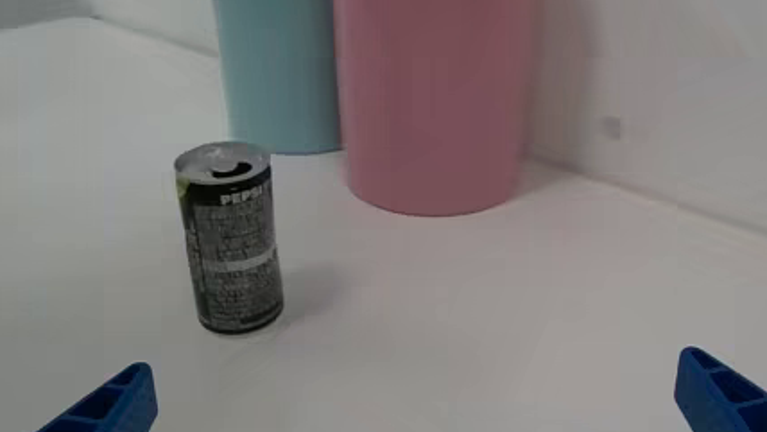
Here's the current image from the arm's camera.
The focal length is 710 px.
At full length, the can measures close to 11.1 centimetres.
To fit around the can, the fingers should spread 4.9 centimetres.
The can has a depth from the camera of 38.4 centimetres.
